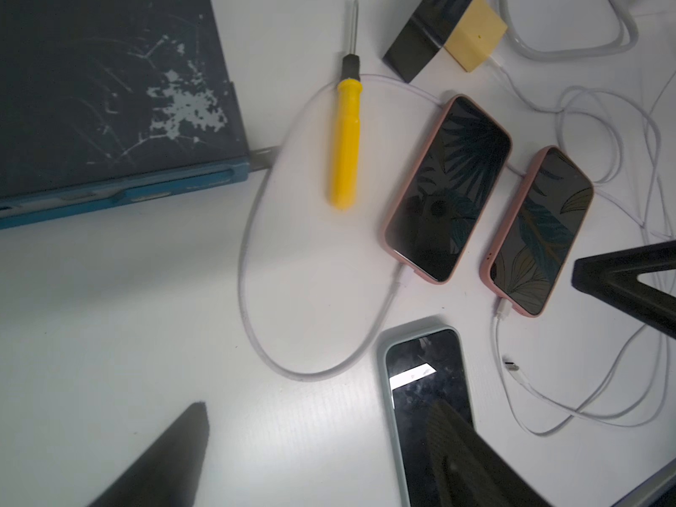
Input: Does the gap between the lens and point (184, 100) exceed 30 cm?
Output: No.
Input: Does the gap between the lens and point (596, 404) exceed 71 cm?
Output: No.
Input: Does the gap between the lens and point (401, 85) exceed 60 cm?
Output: No.
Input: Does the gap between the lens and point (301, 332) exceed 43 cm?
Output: No.
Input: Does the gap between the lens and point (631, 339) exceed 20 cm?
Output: Yes.
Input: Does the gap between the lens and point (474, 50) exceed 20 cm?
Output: Yes.
